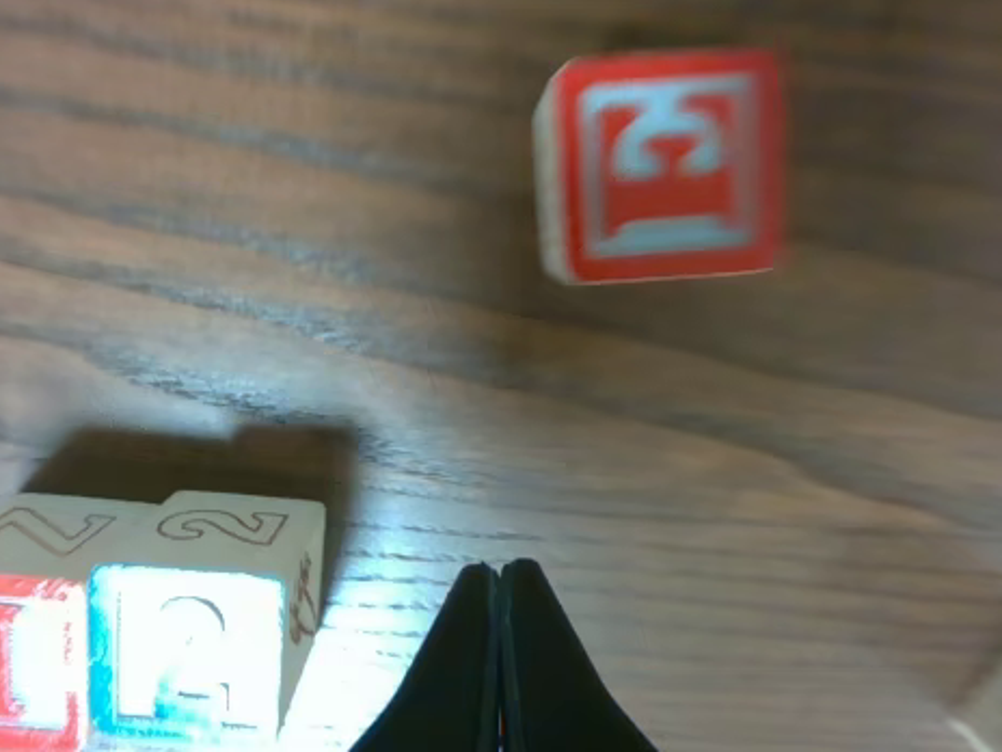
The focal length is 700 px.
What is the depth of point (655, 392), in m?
0.132
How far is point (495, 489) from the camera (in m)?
0.134
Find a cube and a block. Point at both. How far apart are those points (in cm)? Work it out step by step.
Cube: pixel (206, 591), depth ≈ 10.5 cm
Block: pixel (657, 122), depth ≈ 9.4 cm
Gap across the image ≈ 9.3 cm
Depth gap = 10.5 - 9.4 = 1.1 cm
Total distance = √(gap across the image² + depth gap²) = √(9.3² + 1.1²) = 9.4 cm
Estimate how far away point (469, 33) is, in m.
0.120
